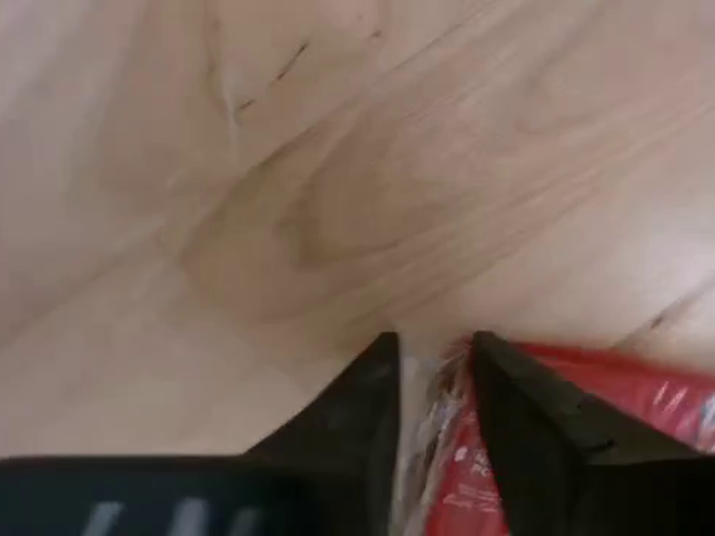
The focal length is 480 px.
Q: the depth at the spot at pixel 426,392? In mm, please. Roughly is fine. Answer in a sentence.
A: The distance from the camera to the spot at pixel 426,392 is 113 mm.
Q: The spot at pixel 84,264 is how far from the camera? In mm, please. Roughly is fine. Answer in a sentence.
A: From the look of it, the spot at pixel 84,264 is 83 mm from the camera.
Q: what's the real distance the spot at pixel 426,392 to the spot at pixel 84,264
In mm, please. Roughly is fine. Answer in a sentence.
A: In the real scene, the spot at pixel 426,392 and the spot at pixel 84,264 are separated by 75 mm, point to point.
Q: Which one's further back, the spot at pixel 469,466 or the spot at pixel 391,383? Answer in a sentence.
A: Of the spot at pixel 469,466 and the spot at pixel 391,383, the one sitting further away is the spot at pixel 469,466.
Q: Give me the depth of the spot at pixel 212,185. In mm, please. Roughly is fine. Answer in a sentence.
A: Along the camera's viewing axis, the spot at pixel 212,185 is 82 mm out.
